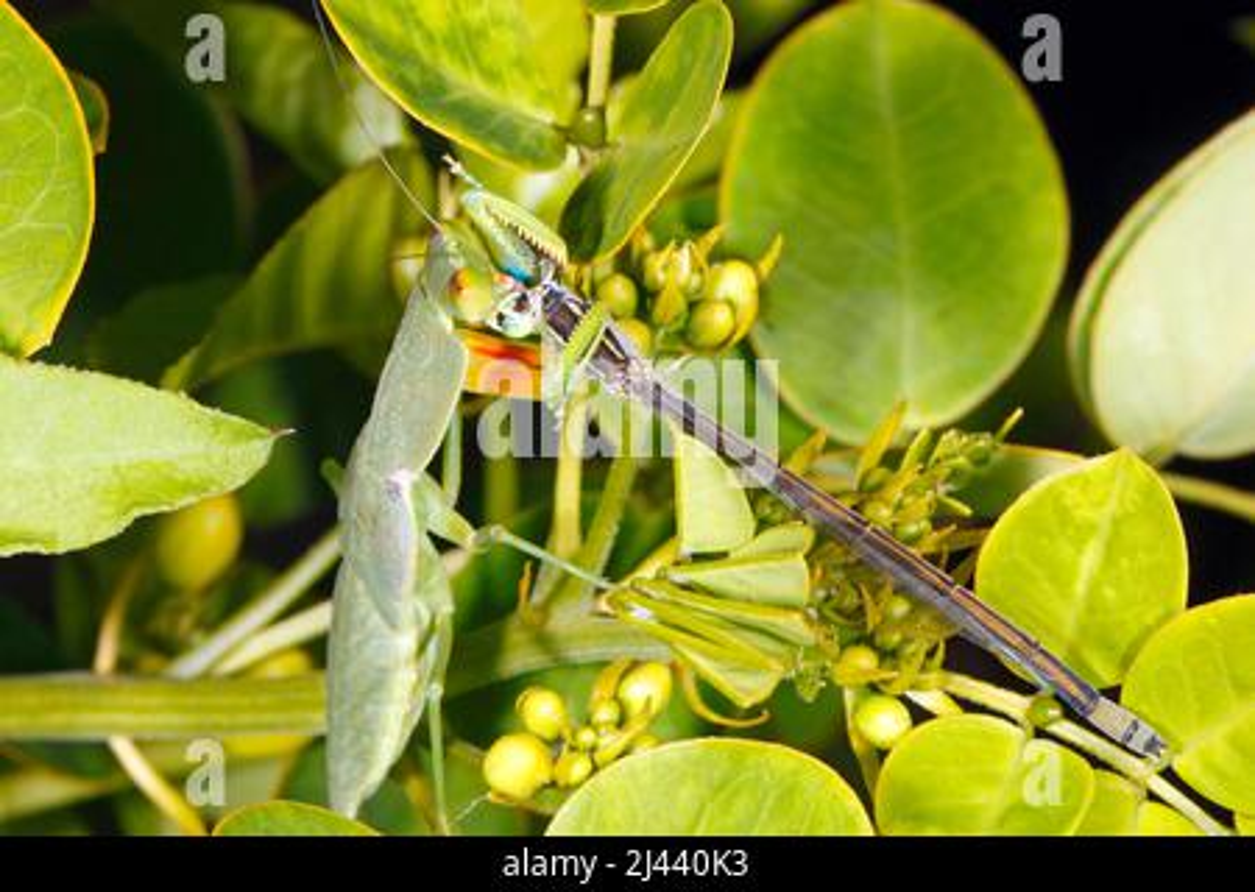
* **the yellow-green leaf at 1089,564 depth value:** 7.0 inches
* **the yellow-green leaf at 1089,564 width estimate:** 0.6 inches
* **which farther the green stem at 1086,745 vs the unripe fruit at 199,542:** the unripe fruit
